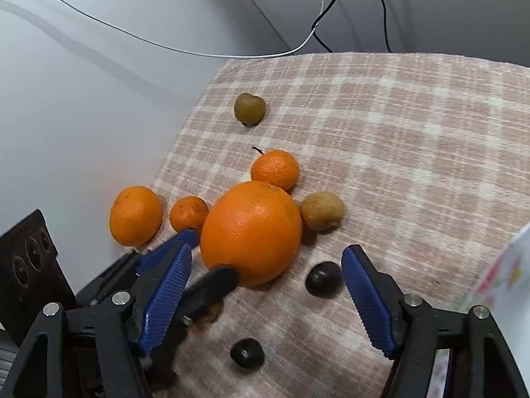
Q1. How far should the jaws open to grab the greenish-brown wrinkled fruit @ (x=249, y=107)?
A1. Something like 3.3 cm.

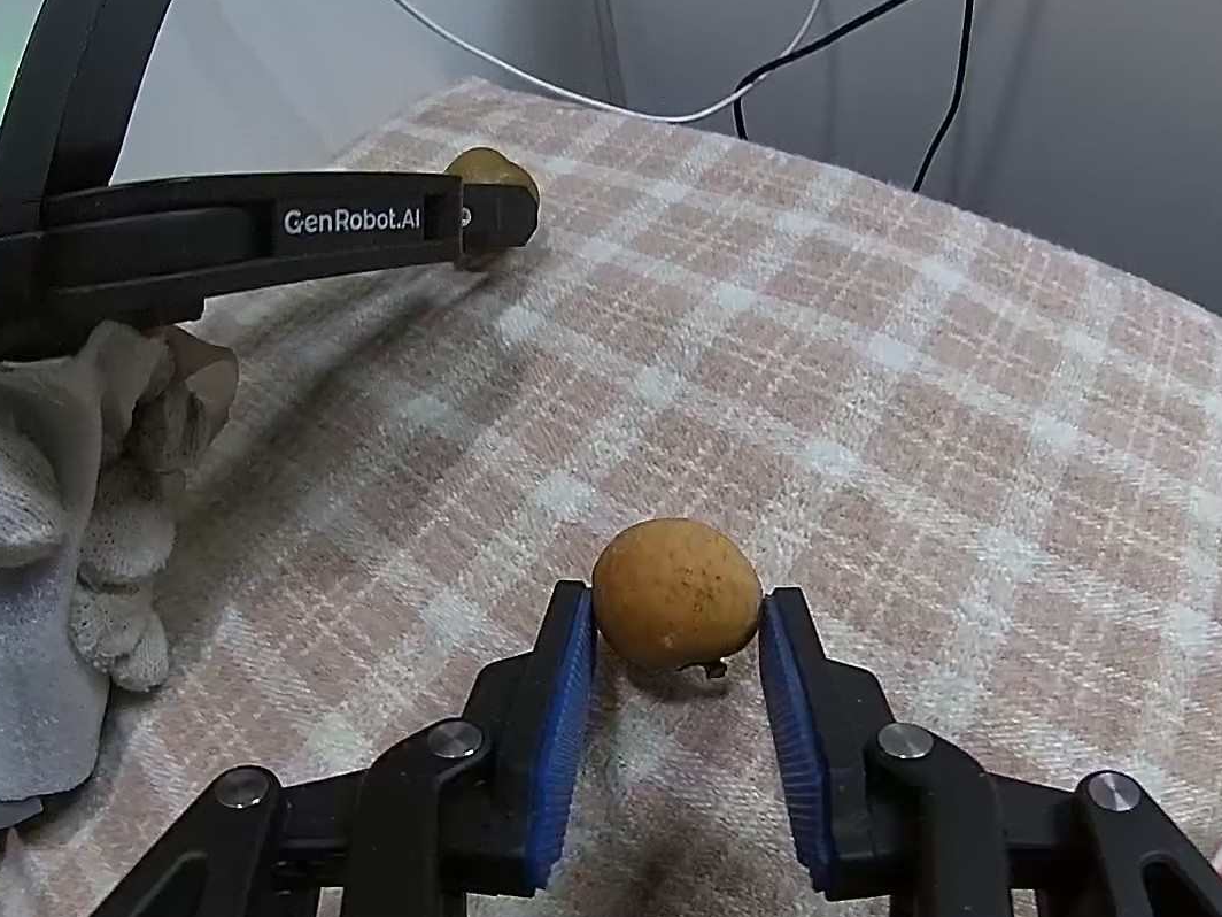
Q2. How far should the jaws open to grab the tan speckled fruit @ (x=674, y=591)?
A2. Something like 2.9 cm.

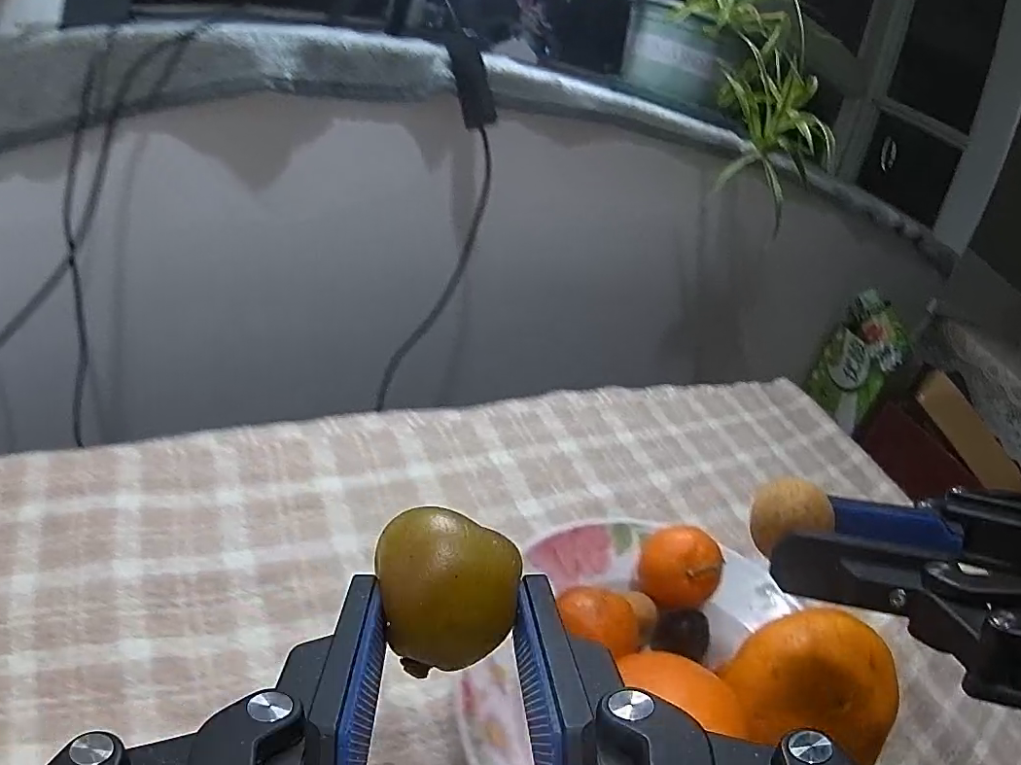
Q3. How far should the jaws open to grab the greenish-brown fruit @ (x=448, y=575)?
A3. Something like 2.7 cm.

